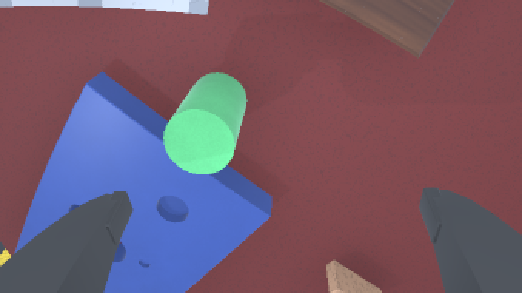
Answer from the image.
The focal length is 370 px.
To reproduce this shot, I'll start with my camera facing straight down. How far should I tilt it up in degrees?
29

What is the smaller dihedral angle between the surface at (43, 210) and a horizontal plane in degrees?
0

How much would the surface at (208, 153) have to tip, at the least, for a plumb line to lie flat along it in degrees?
90

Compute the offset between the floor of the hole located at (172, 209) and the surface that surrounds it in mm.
6

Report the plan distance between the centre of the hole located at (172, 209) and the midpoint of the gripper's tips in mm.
70

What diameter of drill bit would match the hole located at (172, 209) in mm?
18

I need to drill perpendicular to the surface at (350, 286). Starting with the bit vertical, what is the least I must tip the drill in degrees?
89

